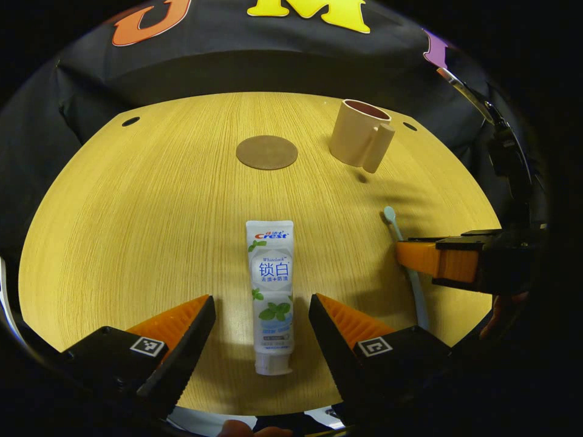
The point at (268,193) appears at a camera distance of 8.8 inches.
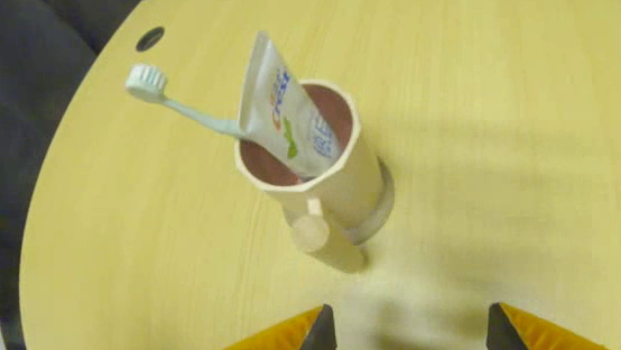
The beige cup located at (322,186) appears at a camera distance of 7.3 inches.
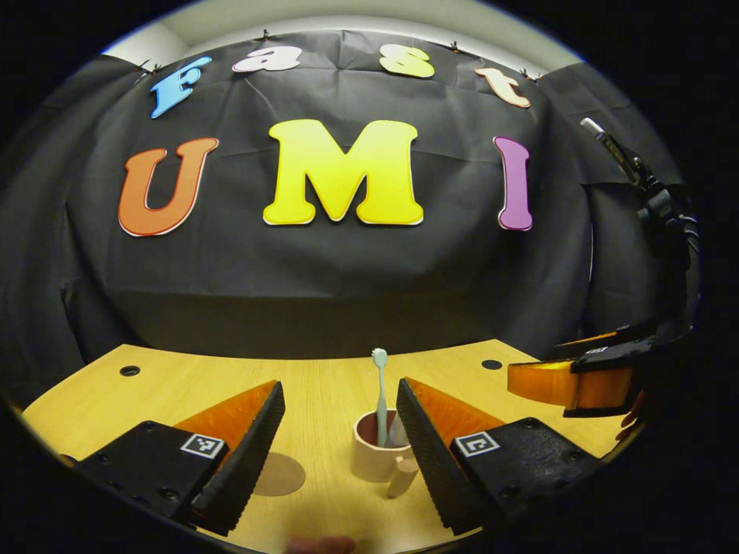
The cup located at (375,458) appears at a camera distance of 6.9 inches.
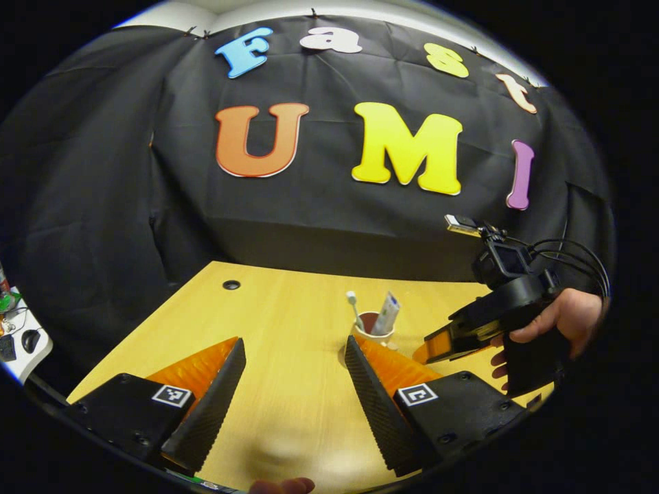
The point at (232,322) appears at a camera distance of 16.6 inches.
